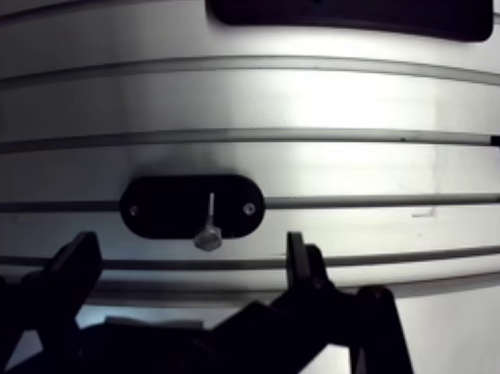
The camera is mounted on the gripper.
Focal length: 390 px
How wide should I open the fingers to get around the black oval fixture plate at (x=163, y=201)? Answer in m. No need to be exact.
0.04 m
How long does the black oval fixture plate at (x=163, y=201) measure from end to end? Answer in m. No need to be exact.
0.10 m
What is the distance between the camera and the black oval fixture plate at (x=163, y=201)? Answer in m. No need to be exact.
0.27 m
